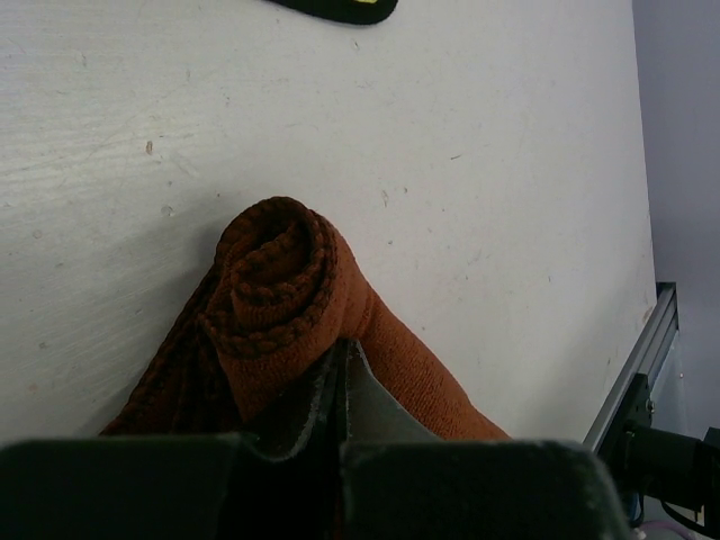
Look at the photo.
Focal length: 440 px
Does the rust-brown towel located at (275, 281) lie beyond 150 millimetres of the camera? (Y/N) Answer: N.
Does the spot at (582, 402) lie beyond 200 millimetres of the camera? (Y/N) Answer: Y.
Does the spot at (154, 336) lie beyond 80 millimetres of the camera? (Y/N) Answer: Y.
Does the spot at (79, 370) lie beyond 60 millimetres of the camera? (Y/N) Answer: Y.
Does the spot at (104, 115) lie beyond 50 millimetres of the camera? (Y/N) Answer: Y.
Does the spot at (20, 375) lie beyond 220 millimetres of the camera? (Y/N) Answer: N.
